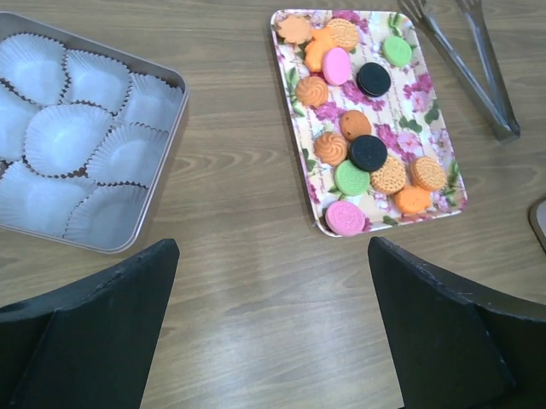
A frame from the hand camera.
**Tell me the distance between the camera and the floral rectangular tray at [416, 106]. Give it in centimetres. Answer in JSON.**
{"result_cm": 45.4}

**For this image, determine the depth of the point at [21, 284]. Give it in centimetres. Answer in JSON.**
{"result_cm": 30.2}

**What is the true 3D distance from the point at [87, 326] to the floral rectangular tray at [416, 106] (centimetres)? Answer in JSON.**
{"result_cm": 47.4}

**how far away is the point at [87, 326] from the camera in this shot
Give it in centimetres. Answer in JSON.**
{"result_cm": 8.0}

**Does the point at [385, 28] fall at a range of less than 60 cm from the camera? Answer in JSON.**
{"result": true}

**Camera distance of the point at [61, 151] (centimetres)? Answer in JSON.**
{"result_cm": 30.5}

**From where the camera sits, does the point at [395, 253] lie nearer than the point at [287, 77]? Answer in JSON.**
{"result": true}

